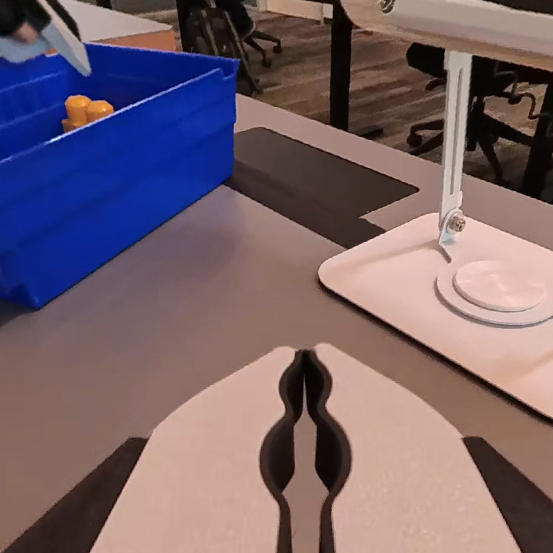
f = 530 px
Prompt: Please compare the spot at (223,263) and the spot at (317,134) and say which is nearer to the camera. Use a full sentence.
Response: When the spot at (223,263) and the spot at (317,134) are compared by distance to the camera, the closer is the spot at (223,263).

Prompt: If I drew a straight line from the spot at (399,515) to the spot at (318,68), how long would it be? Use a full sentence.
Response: From the spot at (399,515) to the spot at (318,68) it is 429.0 centimetres.

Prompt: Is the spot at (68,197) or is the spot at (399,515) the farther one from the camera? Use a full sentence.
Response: Of the spot at (68,197) and the spot at (399,515), the more remote from the camera is the spot at (68,197).

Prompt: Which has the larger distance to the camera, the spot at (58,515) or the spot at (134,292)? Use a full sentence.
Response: Of the spot at (58,515) and the spot at (134,292), the one farther from the camera is the spot at (134,292).

